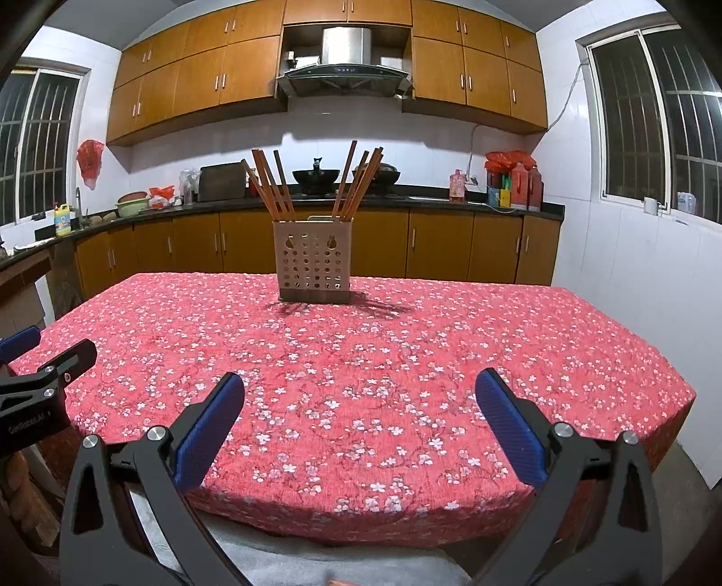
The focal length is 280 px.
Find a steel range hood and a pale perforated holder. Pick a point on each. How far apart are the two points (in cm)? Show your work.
Steel range hood: pixel (344, 72), depth ≈ 135.1 cm
Pale perforated holder: pixel (312, 249), depth ≈ 45.8 cm
Gap in the image plane ≈ 132.2 cm
Depth gap = 135.1 - 45.8 = 89.3 cm
Distance = √(gap in the image plane² + depth gap²) = √(132.2² + 89.3²) = 159.5 cm
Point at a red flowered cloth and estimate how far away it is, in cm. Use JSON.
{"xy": [359, 436], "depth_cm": 22.2}
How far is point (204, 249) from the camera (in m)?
1.568
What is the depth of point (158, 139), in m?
1.743
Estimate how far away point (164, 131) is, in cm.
163.0
